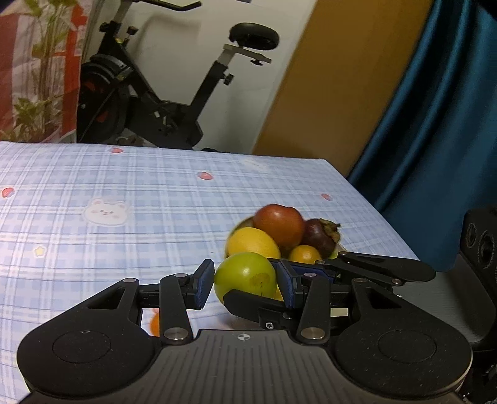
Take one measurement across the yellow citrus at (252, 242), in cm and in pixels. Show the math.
Real span ≈ 5.3 cm
Edge pixels: (226, 242), (275, 242)
Span in pixels = 275 - 226 = 49 px
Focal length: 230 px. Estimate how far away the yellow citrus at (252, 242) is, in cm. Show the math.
Depth = focal length × real span / span in pixels = 230 × 5.3 / 49 = 24.9 cm
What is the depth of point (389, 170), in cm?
60.2
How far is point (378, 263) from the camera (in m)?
0.15
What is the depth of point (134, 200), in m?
0.30
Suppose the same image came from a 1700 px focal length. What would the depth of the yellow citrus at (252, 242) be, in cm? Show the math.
Depth = focal length × real span / span in pixels = 1700 × 5.3 / 49 = 183.9 cm
